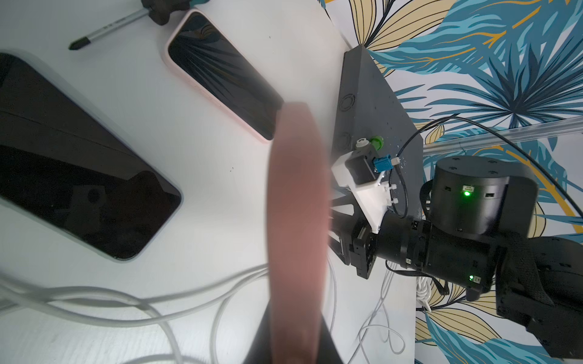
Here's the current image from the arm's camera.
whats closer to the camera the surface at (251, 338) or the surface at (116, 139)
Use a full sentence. Checking the surface at (251, 338) against the surface at (116, 139), the one with less depth is the surface at (116, 139).
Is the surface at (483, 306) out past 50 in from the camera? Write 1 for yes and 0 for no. 0
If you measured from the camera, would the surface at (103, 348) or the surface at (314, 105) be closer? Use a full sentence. From the camera's viewpoint, the closer of the surface at (103, 348) and the surface at (314, 105) is the surface at (103, 348).
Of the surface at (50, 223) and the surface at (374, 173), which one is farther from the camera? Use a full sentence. Ranking the surface at (374, 173) and the surface at (50, 223) by depth, the farther comes out as the surface at (374, 173).
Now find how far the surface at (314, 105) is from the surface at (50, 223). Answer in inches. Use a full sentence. The vector from the surface at (50, 223) to the surface at (314, 105) has a length of 13.7 in.
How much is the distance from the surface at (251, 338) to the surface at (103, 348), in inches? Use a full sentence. The straight-line distance between the surface at (251, 338) and the surface at (103, 348) is 5.7 in.
